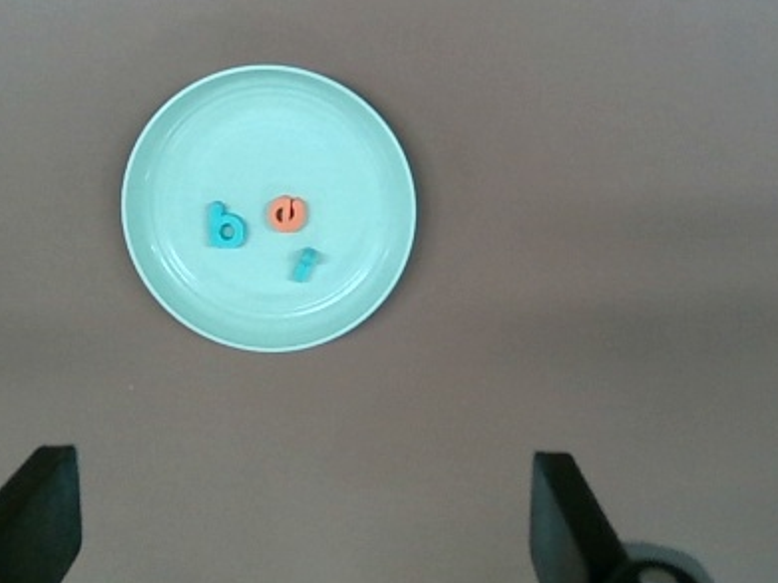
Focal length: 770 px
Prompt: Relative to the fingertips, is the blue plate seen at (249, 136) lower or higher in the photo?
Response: higher

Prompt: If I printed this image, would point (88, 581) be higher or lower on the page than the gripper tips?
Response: lower

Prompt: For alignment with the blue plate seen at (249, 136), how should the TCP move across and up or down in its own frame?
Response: left: 63 mm, up: 53 mm

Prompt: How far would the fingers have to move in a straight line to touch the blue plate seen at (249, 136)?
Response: approximately 380 mm

